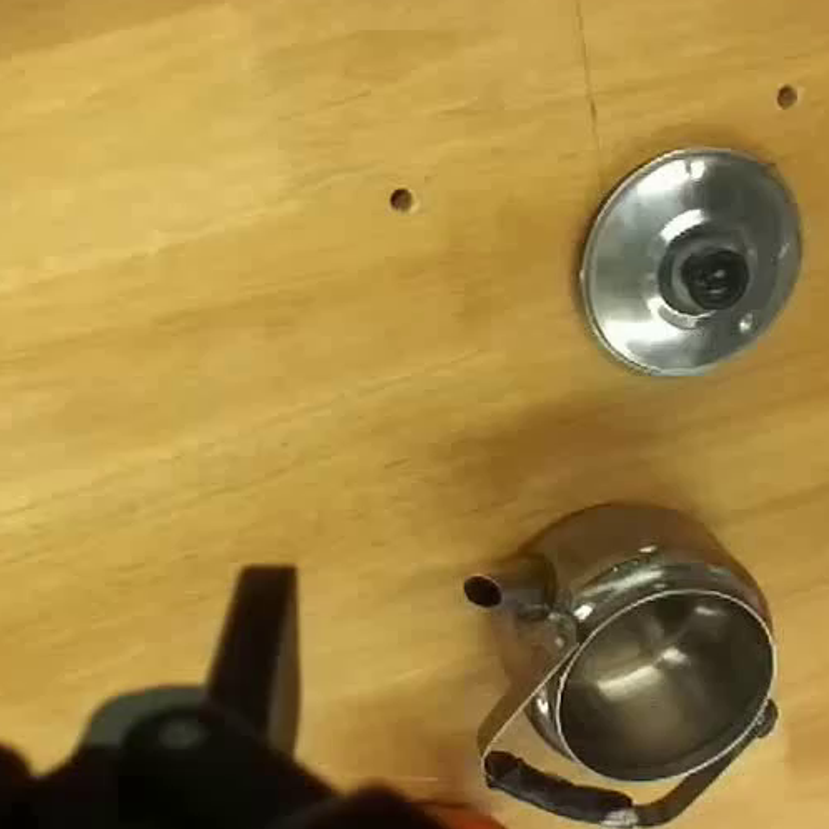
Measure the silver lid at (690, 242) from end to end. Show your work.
True span ≈ 9.4 cm
Opposite edges: (690, 148), (690, 373)
Span in pixels = 373 - 148 = 225 px
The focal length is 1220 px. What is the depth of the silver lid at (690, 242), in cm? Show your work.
Distance = focal length × true span / span in pixels = 1220 × 9.4 / 225 = 51.0 cm
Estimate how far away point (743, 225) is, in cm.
49.5
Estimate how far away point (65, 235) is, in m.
0.451
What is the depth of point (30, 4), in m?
0.417
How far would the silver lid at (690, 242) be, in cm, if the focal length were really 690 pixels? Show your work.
Distance = focal length × true span / span in pixels = 690 × 9.4 / 225 = 28.8 cm
